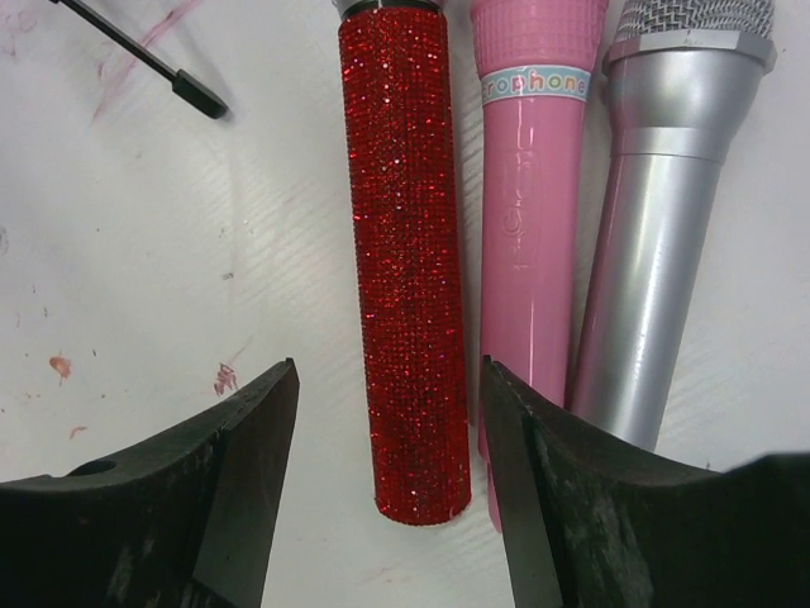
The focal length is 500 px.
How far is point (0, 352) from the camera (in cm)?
25.7
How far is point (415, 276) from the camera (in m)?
0.17
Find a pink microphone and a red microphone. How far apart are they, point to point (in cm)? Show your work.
Pink microphone: pixel (535, 44), depth ≈ 15.6 cm
Red microphone: pixel (395, 62), depth ≈ 16.4 cm
Offset across the image ≈ 4.5 cm
Depth offset = 16.4 − 15.6 = 0.8 cm
Straight-line distance = √(offset across the image² + depth offset²) = √(4.5² + 0.8²) = 4.6 cm
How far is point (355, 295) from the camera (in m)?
0.22
